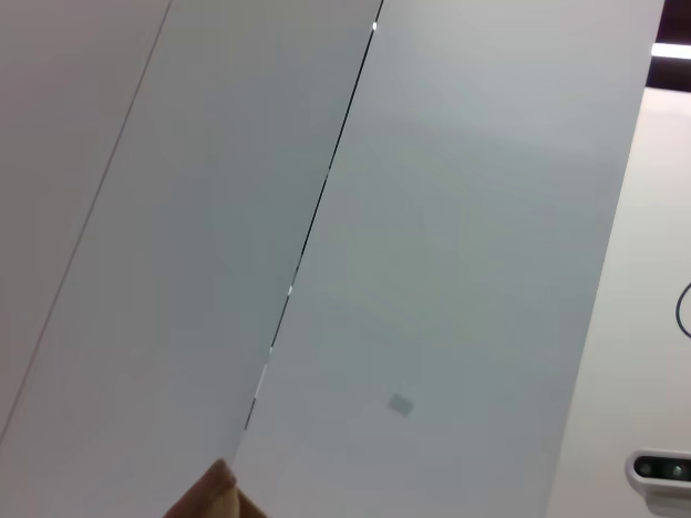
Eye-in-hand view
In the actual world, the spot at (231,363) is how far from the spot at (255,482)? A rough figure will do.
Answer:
Approx. 7 inches.
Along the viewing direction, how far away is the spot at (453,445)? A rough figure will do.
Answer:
Approx. 34 inches.
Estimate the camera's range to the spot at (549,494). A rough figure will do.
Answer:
Approx. 32 inches.
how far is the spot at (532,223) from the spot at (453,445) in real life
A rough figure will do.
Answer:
Approx. 12 inches.
